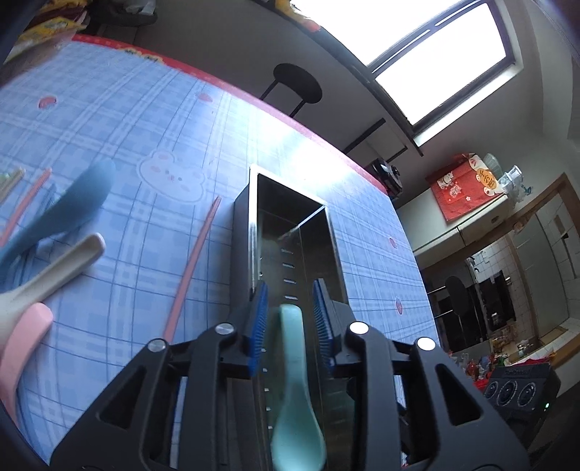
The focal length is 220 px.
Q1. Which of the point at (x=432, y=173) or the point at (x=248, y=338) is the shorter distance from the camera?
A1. The point at (x=248, y=338)

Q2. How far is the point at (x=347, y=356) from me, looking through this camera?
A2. Approximately 6.6 centimeters

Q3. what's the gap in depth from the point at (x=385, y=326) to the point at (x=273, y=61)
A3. Approximately 55.2 centimeters

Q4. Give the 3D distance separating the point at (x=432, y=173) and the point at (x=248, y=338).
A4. Approximately 203.9 centimeters

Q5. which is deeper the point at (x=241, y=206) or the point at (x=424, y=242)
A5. The point at (x=424, y=242)

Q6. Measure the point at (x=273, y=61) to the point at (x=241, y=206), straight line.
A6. Approximately 101.0 centimeters

